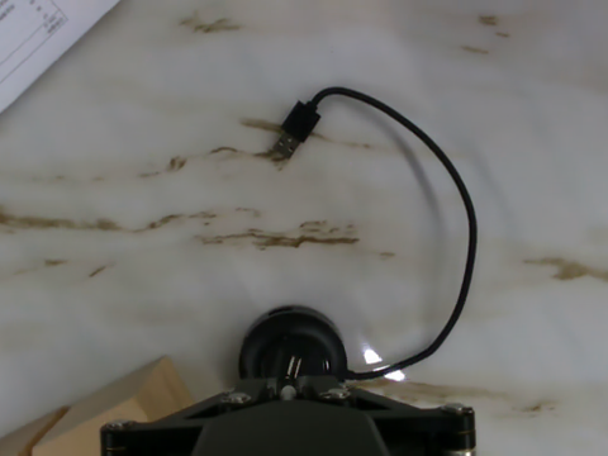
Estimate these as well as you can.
point 317,169 depth from viewpoint (mm)	316
point 300,190 camera distance (mm)	317
point 407,194 distance from viewpoint (mm)	317
3D dist point 407,194 to point 256,72 (mm)	106
point 256,72 camera depth (mm)	311
distance from camera to point 601,213 (mm)	318
